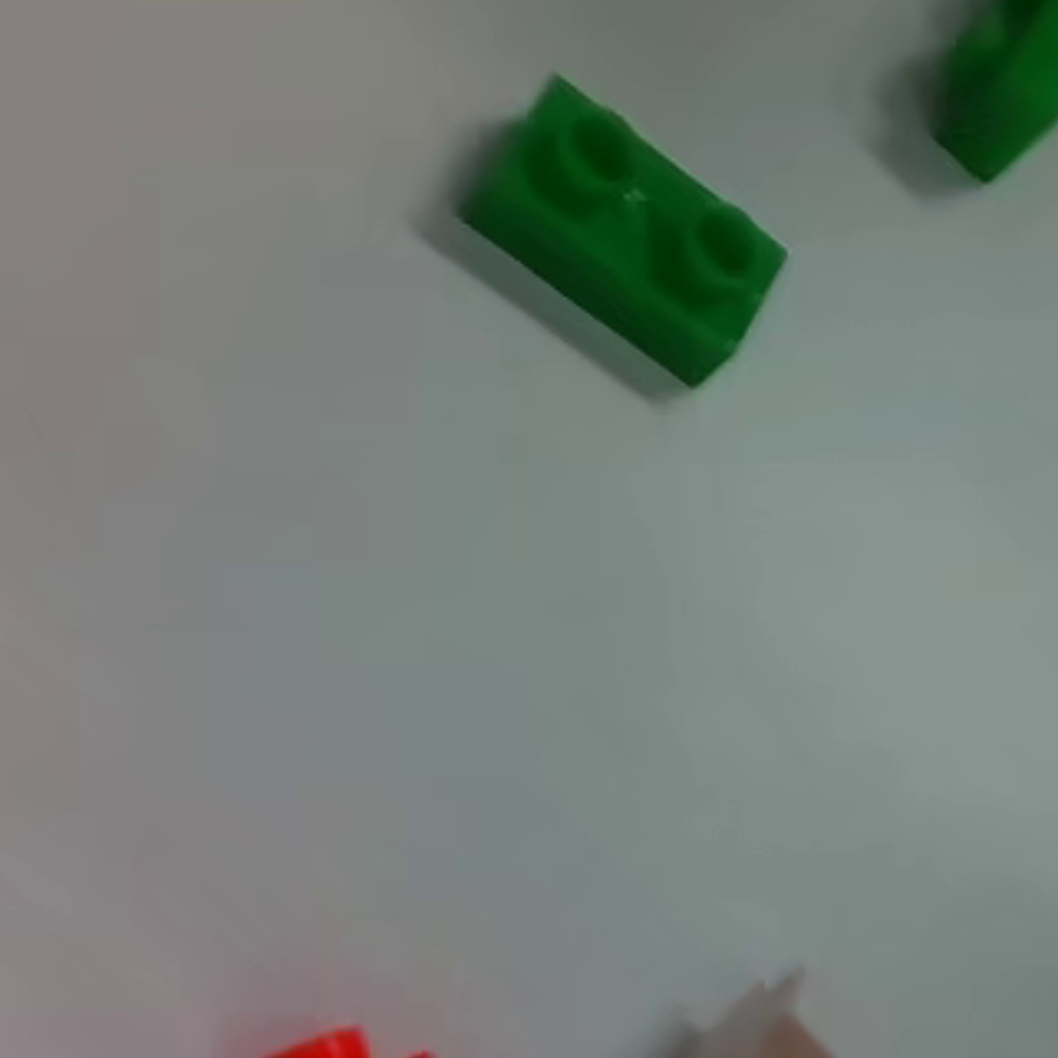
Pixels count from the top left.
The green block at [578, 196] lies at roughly 20 centimetres from the camera.
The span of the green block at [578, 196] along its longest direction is 3 centimetres.
